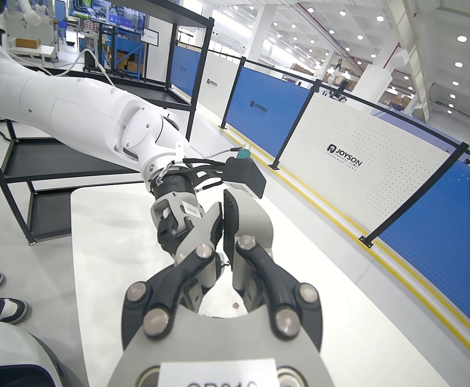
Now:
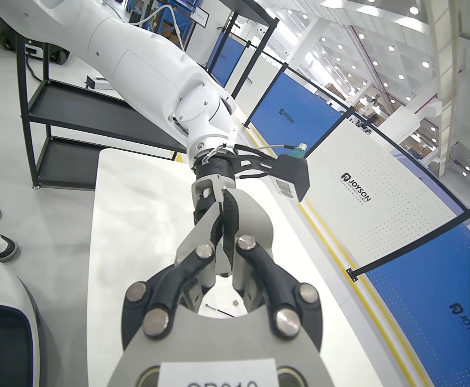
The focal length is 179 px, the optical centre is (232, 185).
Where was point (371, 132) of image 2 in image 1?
[346, 98]
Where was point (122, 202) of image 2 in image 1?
[100, 237]
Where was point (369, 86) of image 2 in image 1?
[332, 55]
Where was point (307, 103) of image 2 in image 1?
[274, 89]
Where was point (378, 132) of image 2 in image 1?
[352, 97]
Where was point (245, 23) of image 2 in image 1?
[197, 30]
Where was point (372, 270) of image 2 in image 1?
[384, 231]
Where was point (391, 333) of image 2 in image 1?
[422, 287]
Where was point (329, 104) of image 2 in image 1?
[298, 84]
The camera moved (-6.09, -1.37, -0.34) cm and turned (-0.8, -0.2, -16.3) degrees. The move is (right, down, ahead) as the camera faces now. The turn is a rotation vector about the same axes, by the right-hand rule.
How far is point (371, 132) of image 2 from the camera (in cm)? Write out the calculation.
Match in image 1: (346, 98)
Lens distortion: too large to triangulate
Estimated depth ≈ 156.7 cm
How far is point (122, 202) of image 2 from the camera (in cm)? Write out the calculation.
Match in image 1: (100, 237)
Lens distortion: too large to triangulate
Estimated depth ≈ 35.1 cm
